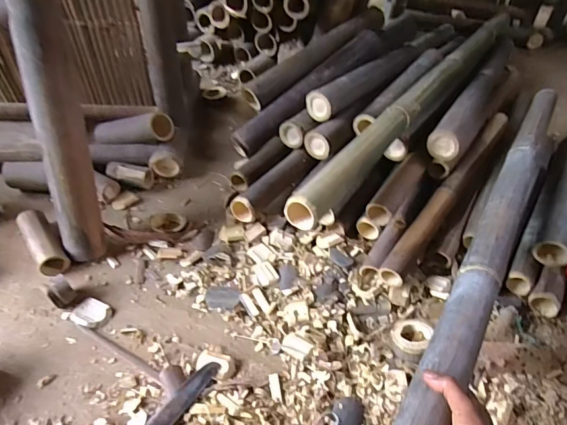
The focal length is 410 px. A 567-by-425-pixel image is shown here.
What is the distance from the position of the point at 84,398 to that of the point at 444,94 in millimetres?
1081

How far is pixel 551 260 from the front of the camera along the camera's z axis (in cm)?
82.3

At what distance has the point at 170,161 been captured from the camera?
3.309 ft

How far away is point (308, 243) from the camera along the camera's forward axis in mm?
903

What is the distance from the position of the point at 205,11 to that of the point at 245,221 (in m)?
0.79

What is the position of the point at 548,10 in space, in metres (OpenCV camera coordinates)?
(1.215, -0.924, 1.805)

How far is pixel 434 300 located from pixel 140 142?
0.76m

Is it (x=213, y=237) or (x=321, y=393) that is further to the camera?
(x=213, y=237)

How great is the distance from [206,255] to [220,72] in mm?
788

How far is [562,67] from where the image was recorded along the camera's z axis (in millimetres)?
1598

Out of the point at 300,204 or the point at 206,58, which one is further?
the point at 206,58

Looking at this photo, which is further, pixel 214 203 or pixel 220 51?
pixel 220 51

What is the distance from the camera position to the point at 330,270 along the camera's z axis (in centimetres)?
84.8

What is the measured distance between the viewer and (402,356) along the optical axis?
2.344 ft

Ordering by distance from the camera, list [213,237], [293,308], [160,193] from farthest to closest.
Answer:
[160,193] > [213,237] > [293,308]

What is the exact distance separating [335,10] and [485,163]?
0.61m

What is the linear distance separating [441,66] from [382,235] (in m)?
0.58

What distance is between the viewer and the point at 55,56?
0.67 metres

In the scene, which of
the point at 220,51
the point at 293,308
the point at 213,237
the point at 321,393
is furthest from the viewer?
the point at 220,51

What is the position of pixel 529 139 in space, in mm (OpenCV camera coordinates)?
(594, -176, 954)

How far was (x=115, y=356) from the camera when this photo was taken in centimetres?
72.7

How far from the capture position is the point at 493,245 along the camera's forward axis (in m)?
0.68

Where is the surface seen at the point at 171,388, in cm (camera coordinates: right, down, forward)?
(-17.9, 28.5, 68.8)
